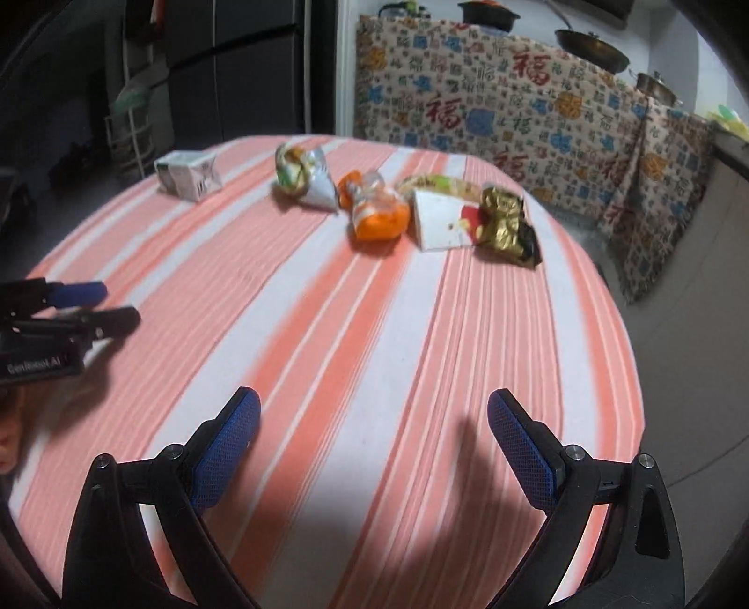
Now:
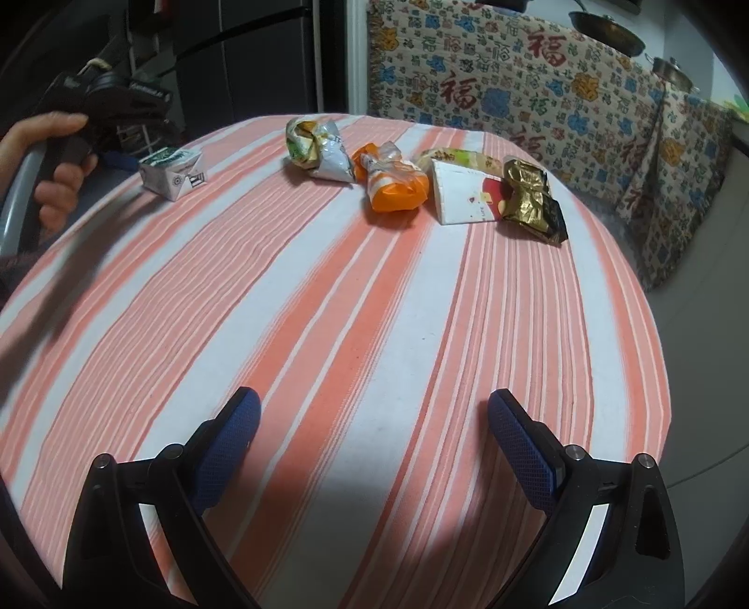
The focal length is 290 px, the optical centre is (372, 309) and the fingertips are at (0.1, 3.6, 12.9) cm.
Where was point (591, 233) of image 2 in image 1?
[567, 255]
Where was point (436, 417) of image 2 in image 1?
[414, 430]
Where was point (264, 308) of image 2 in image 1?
[256, 331]
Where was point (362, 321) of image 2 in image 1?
[346, 343]
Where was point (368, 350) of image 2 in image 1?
[352, 370]
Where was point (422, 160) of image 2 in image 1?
[404, 188]
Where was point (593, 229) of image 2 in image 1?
[568, 251]
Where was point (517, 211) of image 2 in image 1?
[493, 238]
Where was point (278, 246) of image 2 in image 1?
[268, 271]
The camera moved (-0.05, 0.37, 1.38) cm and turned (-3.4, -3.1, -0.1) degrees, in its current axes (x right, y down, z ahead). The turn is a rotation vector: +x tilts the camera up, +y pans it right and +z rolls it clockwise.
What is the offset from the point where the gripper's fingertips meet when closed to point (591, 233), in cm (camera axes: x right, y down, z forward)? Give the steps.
Same point in image 1: (567, 255)
Lens distortion: too large to triangulate
Depth ≈ 19.7 cm
Right of the camera ≈ 19.6 cm
Down from the camera ≈ -6.8 cm
From the fingertips = (right, down, depth) − fingertips = (19.6, -6.8, 19.7) − (0.1, 3.6, 12.9) = (19.5, -10.4, 6.8) cm
Between the fingers? no
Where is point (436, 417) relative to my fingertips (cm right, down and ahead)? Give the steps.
Same point in image 1: (414, 430)
Lens distortion: small
Without the rotation = (414, 430) rotated by (3.4, 3.1, 0.1) degrees = (429, 411)
Parallax in x = 429 − 436 = -7 px, too small to triangulate
Depth ≈ 11.2 cm
Right of the camera ≈ 2.7 cm
Down from the camera ≈ 4.4 cm
From the fingertips = (right, down, depth) − fingertips = (2.7, 4.4, 11.2) − (0.1, 3.6, 12.9) = (2.6, 0.8, -1.7) cm
Between the fingers? maybe
